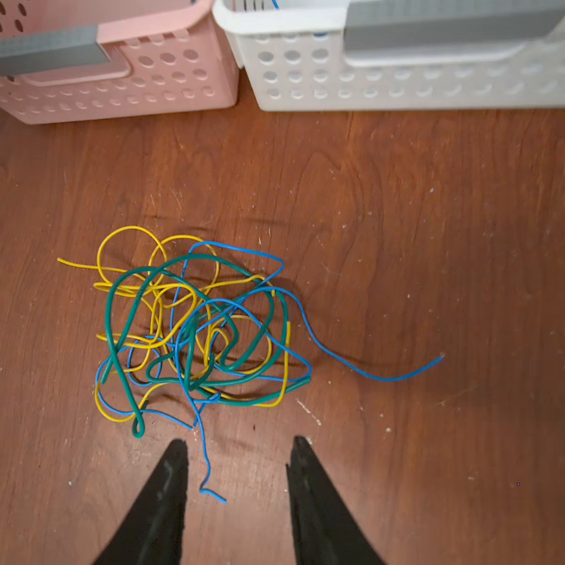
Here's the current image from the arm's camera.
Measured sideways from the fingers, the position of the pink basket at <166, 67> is 4.7 cm left.
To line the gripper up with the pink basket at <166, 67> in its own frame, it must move 10.8 cm up.
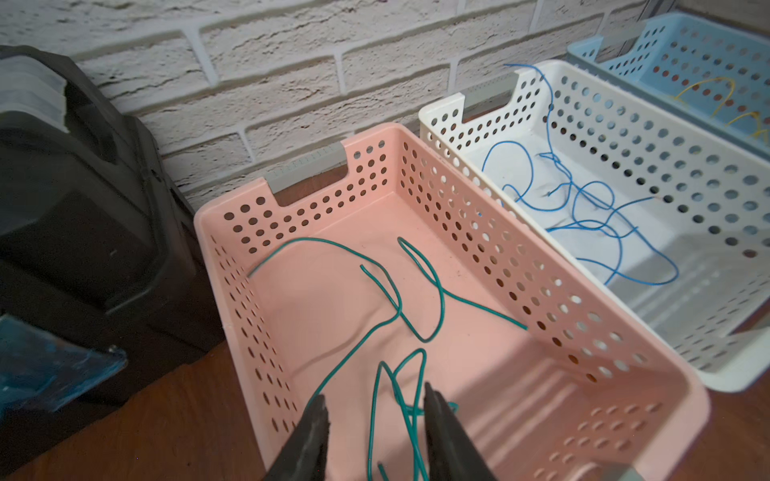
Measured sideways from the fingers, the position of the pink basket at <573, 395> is 15.1 cm right.
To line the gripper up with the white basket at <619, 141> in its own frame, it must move 5.1 cm up.
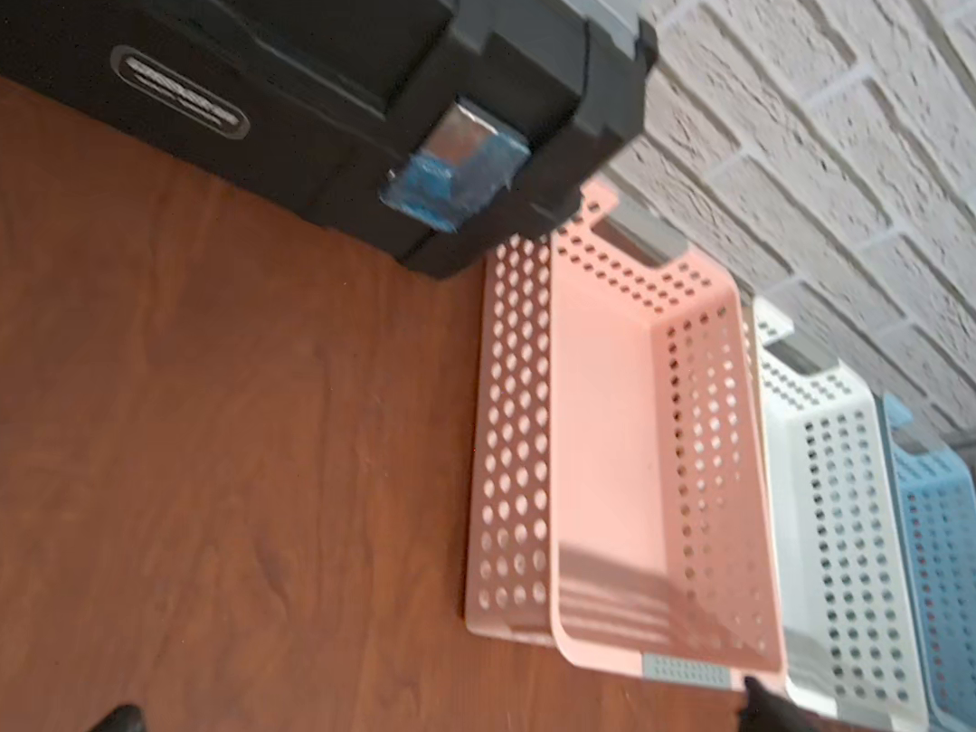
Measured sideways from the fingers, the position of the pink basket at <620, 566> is 12.0 cm right.
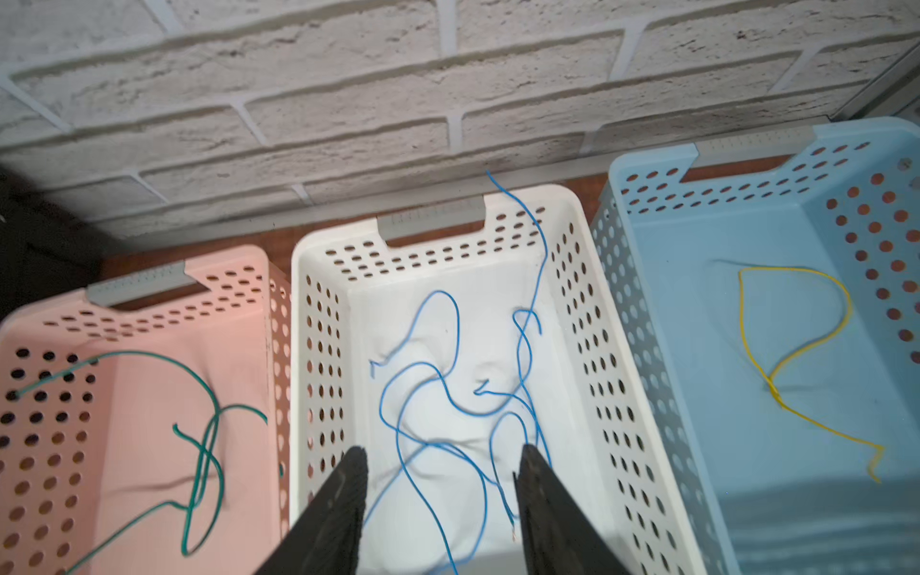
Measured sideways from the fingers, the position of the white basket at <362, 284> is 7.5 cm left.
